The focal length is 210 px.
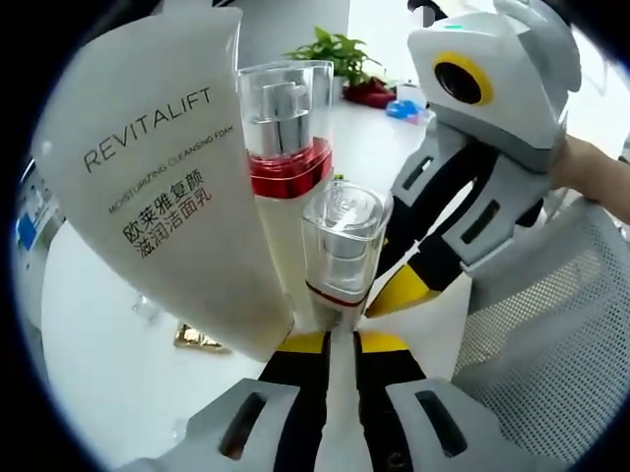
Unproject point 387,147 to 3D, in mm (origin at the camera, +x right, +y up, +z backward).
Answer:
(112, 205, -405)

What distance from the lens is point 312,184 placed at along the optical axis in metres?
0.076

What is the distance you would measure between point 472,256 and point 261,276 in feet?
0.302

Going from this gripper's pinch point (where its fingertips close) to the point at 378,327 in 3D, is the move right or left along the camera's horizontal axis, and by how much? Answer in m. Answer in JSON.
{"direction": "right", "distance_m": 0.038}

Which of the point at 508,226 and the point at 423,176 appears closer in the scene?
the point at 508,226

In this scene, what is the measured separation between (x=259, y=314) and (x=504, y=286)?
0.214 metres

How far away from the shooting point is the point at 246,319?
0.077m

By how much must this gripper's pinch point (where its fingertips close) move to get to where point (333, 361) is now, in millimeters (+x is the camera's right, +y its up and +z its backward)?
(1, -38, -13)

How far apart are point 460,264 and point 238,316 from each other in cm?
9.9

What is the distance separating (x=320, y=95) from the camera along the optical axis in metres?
0.065

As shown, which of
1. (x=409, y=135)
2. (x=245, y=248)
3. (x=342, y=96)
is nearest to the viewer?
(x=245, y=248)

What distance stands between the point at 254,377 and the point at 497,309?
22.3 cm

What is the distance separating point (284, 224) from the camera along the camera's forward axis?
0.081 m

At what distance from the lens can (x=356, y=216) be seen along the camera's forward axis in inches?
2.73

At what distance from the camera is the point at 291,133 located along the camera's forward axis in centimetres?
6.6

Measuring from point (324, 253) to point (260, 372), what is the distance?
12.0 cm

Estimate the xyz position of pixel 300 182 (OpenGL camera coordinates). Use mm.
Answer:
(-12, 22, -72)

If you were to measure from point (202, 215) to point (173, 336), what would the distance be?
172mm

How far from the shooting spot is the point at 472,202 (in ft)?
0.283

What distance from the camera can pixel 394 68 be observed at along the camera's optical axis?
4.809 feet

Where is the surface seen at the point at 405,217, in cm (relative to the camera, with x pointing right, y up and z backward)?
(4.0, 1.4, -11.6)

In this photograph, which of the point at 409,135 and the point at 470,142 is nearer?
the point at 470,142

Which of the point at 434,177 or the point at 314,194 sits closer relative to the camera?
the point at 314,194

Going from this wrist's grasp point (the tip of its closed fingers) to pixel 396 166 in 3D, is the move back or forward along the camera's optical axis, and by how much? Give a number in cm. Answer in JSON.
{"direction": "forward", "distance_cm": 21.9}

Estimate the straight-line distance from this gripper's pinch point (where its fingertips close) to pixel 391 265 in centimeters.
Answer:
5.4

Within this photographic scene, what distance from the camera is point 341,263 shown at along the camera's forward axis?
73 mm

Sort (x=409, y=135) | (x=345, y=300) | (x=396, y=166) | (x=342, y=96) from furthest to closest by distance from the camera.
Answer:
(x=342, y=96), (x=409, y=135), (x=396, y=166), (x=345, y=300)
